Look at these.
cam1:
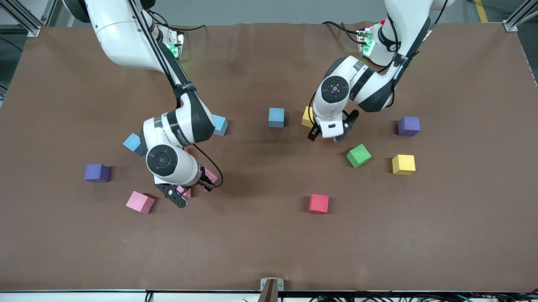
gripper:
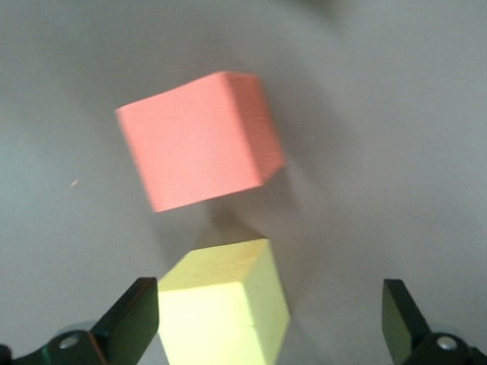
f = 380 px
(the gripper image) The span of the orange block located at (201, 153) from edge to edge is 3 in.
